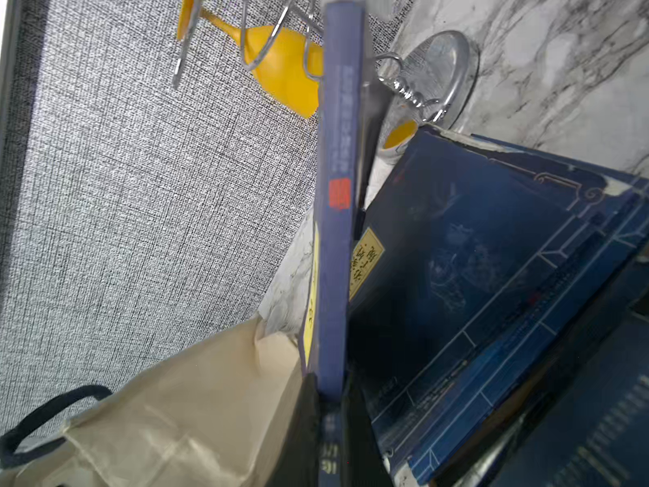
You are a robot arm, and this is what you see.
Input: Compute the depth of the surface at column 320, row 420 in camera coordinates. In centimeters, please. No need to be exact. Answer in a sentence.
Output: Measured from the camera, the surface at column 320, row 420 is 8 cm away.
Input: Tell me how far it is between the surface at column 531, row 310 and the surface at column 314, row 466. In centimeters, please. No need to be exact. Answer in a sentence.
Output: The real-world distance between the surface at column 531, row 310 and the surface at column 314, row 466 is approximately 12 cm.
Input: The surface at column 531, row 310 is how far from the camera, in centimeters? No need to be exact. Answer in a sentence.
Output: The surface at column 531, row 310 has a depth from the camera of 13 cm.
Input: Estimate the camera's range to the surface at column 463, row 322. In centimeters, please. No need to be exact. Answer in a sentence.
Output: The surface at column 463, row 322 is at a depth of 14 cm.
